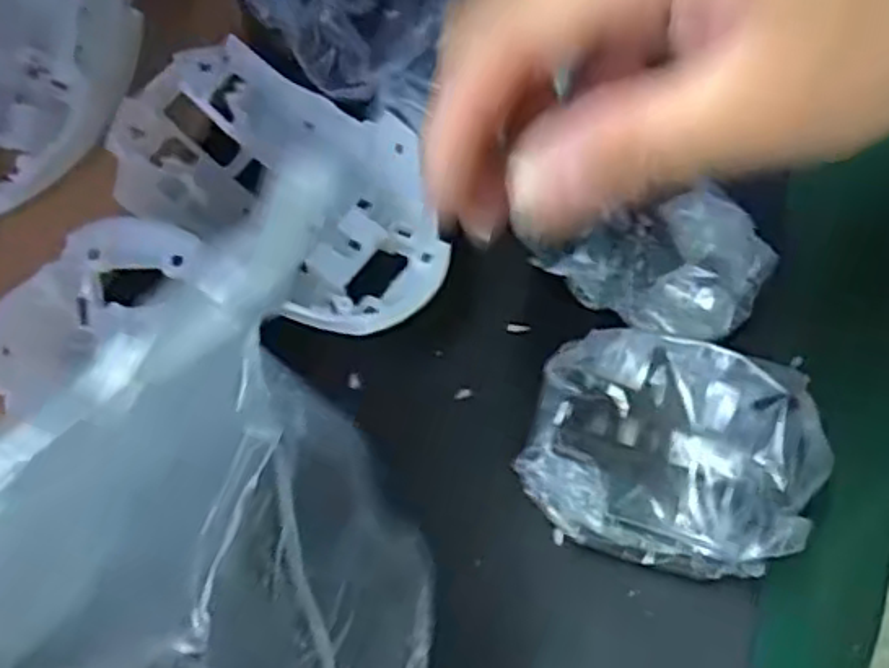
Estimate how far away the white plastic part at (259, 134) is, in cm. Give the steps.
Opposite edges: (127, 97), (430, 301)
Physical size ~ 11.3 cm
Size in the image = sqrt((430 - 127)**2 + (301 - 97)**2) = 365 px
Focal length ~ 930 px
Depth = focal length * physical size / size in the image = 930 * 11.3 / 365 = 28.8 cm
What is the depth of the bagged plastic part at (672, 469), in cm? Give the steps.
Opposite edges: (540, 388), (830, 475)
Physical size ~ 8.6 cm
Size in the image = sqrt((830 - 540)**2 + (475 - 388)**2) = 303 px
Depth = focal length * physical size / size in the image = 930 * 8.6 / 303 = 26.4 cm
